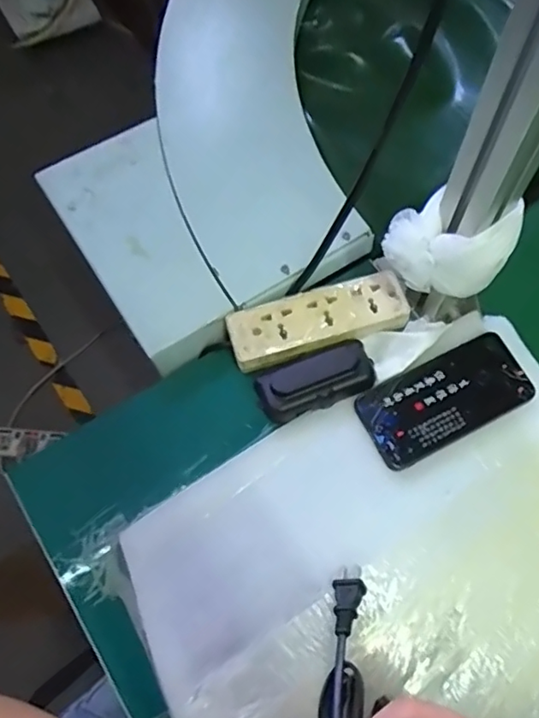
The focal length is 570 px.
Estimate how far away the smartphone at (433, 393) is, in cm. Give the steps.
Opposite edges: (371, 439), (515, 360)
Actual span across the line of sight ≈ 14.9 cm
Span in pixels = √((515 − 371)² + (439 − 360)²) = 164 px
Depth = focal length × actual span / span in pixels = 570 × 14.9 / 164 = 51.8 cm
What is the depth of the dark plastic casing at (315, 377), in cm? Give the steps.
Opposite edges: (260, 403), (371, 360)
Actual span across the line of sight ≈ 10.7 cm
Span in pixels = √((371 − 260)² + (403 − 360)²) = 119 px
Depth = focal length × actual span / span in pixels = 570 × 10.7 / 119 = 51.3 cm
